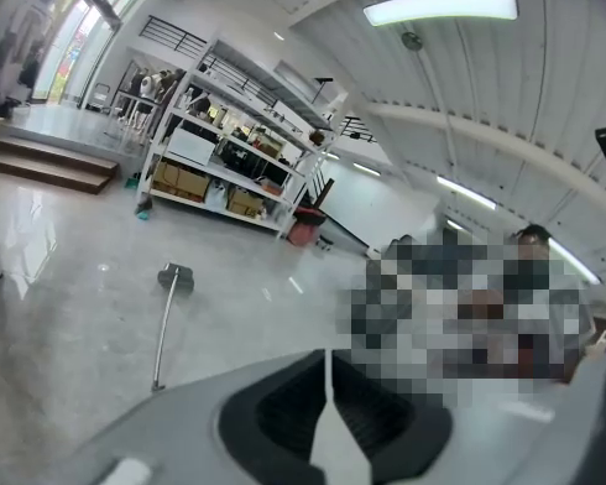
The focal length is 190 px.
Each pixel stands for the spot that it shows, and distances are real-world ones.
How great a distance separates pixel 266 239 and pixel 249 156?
2.54 meters

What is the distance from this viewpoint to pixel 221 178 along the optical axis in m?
2.18

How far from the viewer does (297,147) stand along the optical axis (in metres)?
2.83

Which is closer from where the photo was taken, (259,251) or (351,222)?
(259,251)

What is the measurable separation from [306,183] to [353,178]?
365.3 centimetres

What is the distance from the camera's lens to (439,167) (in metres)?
3.19

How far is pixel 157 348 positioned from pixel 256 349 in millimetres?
535

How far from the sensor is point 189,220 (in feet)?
6.27

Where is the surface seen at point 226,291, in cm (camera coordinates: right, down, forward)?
(-56.8, 35.3, 131.7)

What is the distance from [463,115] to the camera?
1.67m

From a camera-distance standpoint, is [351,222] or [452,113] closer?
[452,113]

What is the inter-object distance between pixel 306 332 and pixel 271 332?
303 mm

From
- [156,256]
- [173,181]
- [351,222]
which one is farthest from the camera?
[351,222]

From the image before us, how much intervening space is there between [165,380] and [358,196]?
19.399ft

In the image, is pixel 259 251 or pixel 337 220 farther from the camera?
pixel 337 220

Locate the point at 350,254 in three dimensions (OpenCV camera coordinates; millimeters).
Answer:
(1220, 294, 4687)

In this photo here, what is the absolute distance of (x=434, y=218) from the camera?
14.484 ft

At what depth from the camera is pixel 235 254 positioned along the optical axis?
1.83 meters

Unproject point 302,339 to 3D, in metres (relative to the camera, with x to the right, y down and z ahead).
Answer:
(-0.013, 0.706, 1.255)

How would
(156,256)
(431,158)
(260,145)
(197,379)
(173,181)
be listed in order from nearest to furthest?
(197,379)
(156,256)
(173,181)
(260,145)
(431,158)

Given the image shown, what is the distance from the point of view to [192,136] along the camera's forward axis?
161.0 cm

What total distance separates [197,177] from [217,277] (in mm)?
1150

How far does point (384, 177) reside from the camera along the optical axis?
17.154 feet
